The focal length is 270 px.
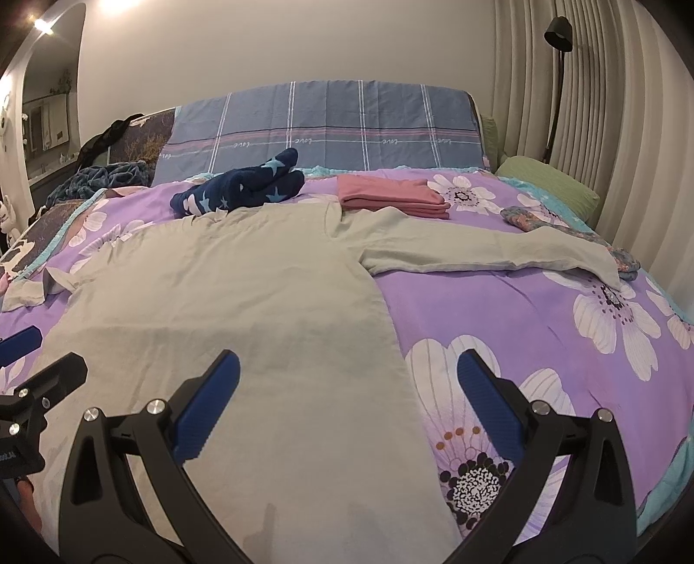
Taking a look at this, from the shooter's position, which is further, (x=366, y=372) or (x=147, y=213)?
(x=147, y=213)

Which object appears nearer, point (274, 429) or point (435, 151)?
point (274, 429)

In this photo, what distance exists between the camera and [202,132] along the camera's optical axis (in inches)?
36.16

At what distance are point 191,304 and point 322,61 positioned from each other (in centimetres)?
134.9

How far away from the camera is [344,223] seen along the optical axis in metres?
0.396

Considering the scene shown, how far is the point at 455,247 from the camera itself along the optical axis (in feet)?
1.095

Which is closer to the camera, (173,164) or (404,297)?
(404,297)

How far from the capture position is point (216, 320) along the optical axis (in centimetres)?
23.6

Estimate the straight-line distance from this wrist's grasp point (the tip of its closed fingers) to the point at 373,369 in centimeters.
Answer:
8.2

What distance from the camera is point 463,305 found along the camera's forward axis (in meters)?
0.246

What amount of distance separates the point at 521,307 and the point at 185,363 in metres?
0.327

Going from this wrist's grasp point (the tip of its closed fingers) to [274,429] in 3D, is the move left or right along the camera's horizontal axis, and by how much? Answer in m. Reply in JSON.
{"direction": "left", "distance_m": 0.052}

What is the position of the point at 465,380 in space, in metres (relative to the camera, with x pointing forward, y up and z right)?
(0.100, -0.045, 0.050)

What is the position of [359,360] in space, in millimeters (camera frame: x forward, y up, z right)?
(206, -69, 10)

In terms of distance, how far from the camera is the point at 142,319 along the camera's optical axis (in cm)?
23.0

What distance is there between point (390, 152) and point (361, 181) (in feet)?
1.978

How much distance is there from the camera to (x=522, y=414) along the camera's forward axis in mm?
61

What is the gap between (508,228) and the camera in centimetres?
45.0

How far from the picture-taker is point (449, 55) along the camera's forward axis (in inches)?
41.06

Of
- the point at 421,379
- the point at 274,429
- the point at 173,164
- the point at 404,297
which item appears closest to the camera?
the point at 274,429

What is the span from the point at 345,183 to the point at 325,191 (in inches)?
4.77

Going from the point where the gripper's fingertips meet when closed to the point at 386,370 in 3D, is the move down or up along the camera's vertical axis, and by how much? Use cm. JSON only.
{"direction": "down", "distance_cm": 3.9}

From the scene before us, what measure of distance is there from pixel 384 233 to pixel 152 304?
0.319 metres

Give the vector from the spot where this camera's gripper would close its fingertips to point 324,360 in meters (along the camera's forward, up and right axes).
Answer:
(0.077, -0.032, -0.020)

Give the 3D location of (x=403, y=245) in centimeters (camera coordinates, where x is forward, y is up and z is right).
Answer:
(33.4, 3.7, 7.1)

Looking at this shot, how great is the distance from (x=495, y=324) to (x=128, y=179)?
137.1 cm

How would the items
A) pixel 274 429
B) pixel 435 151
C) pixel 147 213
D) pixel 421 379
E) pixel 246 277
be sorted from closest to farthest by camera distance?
pixel 274 429
pixel 421 379
pixel 246 277
pixel 147 213
pixel 435 151
